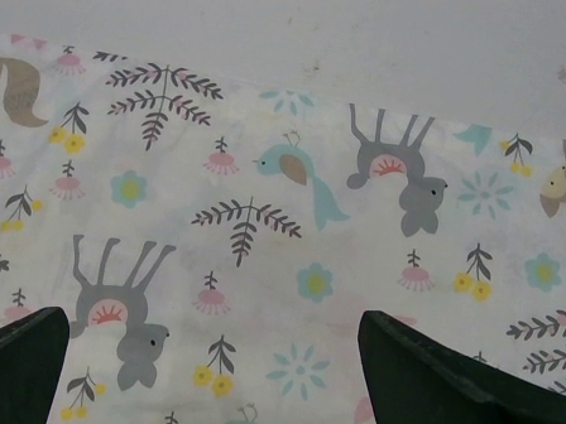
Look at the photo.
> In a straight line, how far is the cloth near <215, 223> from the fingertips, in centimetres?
20.2
